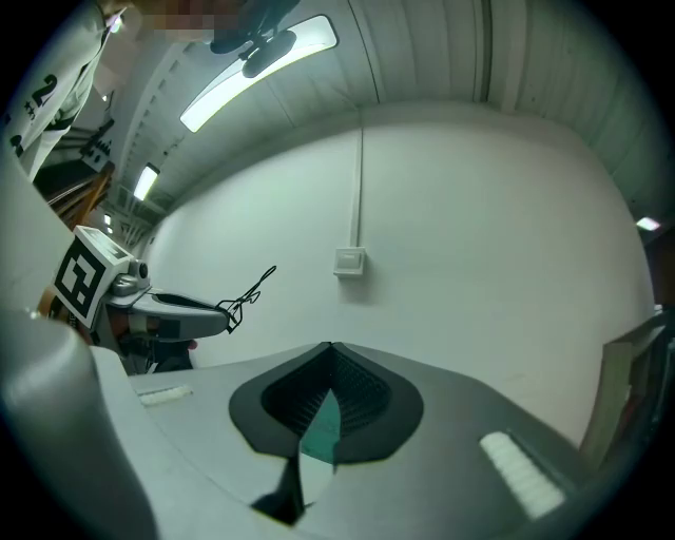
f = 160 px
Prompt: distance from the wall switch seen at x=349, y=259 to point x=311, y=129, in metres?
Response: 1.108 meters.

Prompt: The wall switch seen at x=349, y=259 is how far from the camera, in metres?
Response: 0.446 meters.

Prompt: Which of these two is further from the camera: point x=342, y=331, point x=311, y=129?
Response: Point x=311, y=129.

Prompt: What is the direct line distance between point x=234, y=280 and point x=227, y=269, in metres?
Response: 0.099 meters.

Prompt: Which is at less depth: point x=411, y=233 or point x=320, y=201?
Response: Point x=411, y=233.

Prompt: Point x=262, y=250 is how far from the camera, in metres?
Response: 0.645 meters.

Prompt: What's the range from the camera to point x=234, y=280, in metres?
Response: 0.649 meters.

Prompt: Find the distance between point x=227, y=269 and the camera. Answer in metres.
Response: 0.694 meters.

